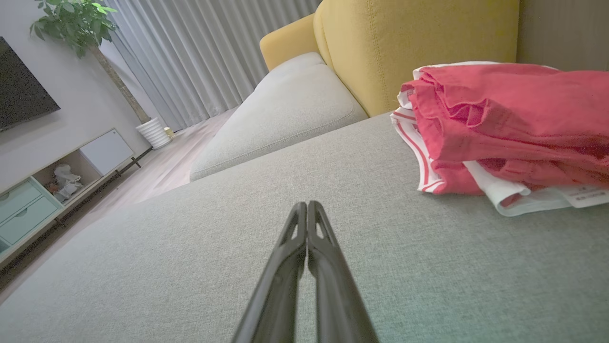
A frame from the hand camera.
Q1. Compute the depth of the spot at pixel x=91, y=236 in camera coordinates. Measure in cm.
A1. The spot at pixel x=91, y=236 sits about 45.2 cm away.

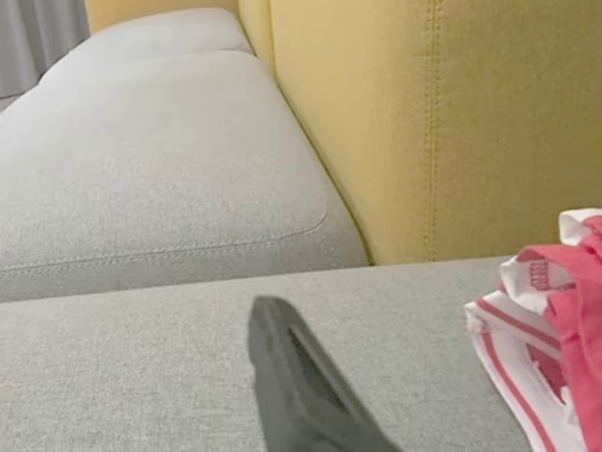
Q2. Compute the depth of the spot at pixel x=494, y=85 in camera coordinates. Measure in cm.
A2. The spot at pixel x=494, y=85 sits about 55.4 cm away.

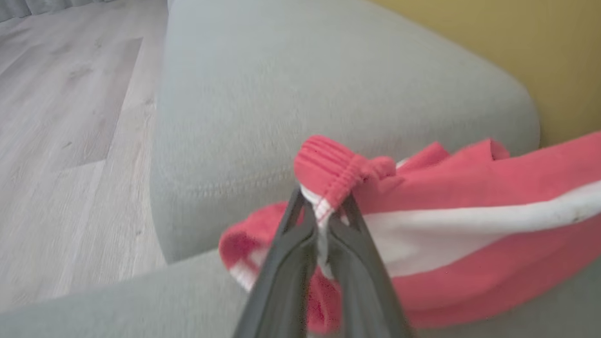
Q3. Compute the depth of the spot at pixel x=190, y=29 in camera coordinates. Measure in cm.
A3. The spot at pixel x=190, y=29 sits about 71.4 cm away.

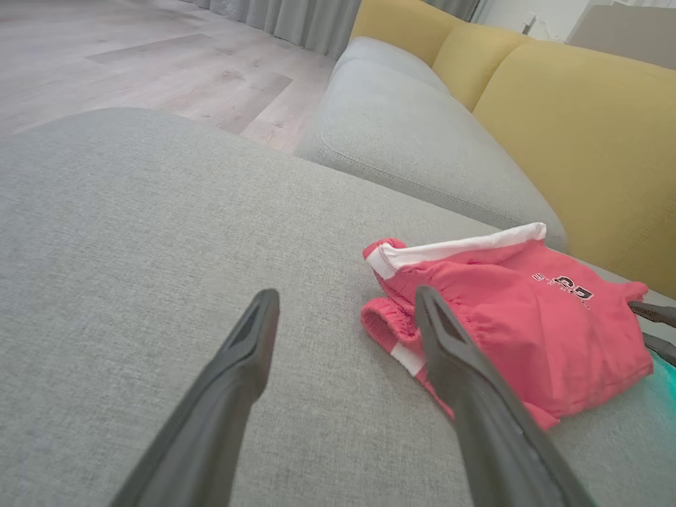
Q4. Compute the depth of the spot at pixel x=88, y=30 in camera coordinates. Measure in cm.
A4. The spot at pixel x=88, y=30 sits about 167.8 cm away.

